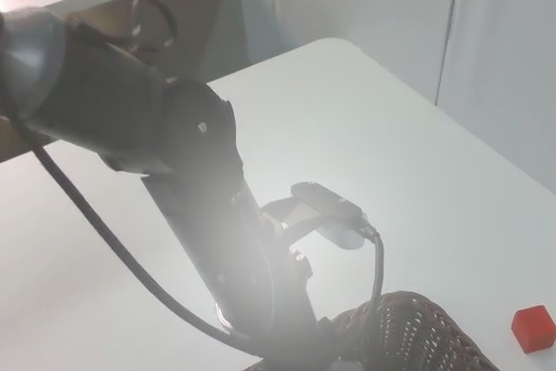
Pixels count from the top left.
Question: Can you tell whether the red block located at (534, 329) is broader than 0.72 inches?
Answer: yes

